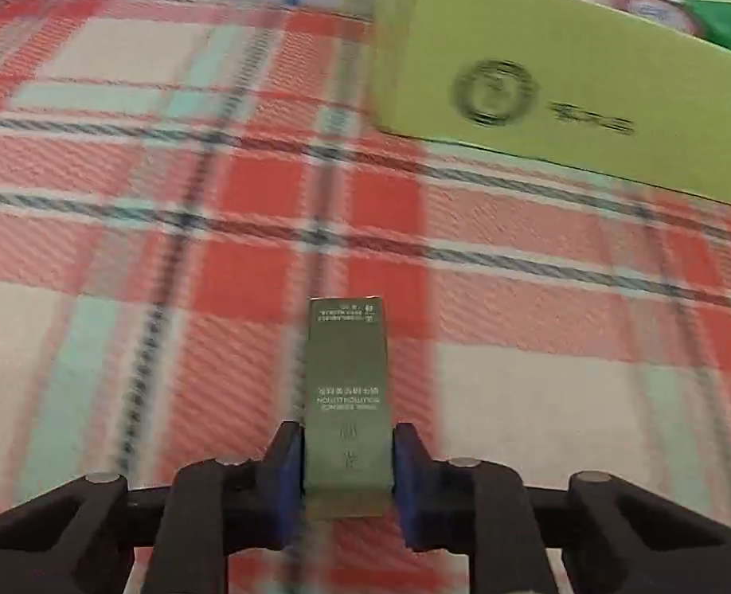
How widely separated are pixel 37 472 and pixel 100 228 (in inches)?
3.83

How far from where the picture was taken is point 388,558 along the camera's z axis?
15.1 centimetres

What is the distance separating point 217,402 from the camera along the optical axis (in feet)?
0.57

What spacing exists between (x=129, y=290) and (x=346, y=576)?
11.7cm

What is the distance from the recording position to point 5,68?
26.4 cm

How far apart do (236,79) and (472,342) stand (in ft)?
0.59

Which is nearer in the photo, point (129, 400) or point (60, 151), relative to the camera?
point (129, 400)

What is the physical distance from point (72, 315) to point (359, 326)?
0.10 metres

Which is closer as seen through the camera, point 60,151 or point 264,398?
point 264,398

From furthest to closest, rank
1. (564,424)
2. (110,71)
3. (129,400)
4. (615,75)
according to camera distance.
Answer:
(110,71)
(615,75)
(564,424)
(129,400)

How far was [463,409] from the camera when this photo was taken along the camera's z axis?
0.612 ft

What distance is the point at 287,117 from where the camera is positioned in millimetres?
266

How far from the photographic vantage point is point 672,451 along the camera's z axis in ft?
0.61

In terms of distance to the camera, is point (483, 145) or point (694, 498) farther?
point (483, 145)

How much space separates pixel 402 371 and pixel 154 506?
0.359ft

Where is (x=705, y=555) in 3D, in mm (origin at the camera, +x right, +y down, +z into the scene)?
(46, 35, 65)

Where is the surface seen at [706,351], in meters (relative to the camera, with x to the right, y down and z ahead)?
(0.145, 0.023, 0.222)

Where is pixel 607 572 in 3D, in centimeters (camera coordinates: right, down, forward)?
(3.5, 4.0, 7.4)

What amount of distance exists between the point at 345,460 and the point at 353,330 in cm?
3.9

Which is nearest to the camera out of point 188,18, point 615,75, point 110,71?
point 615,75

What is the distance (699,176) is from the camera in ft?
0.93

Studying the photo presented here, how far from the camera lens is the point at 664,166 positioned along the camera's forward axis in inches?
11.07

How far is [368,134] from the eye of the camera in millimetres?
268
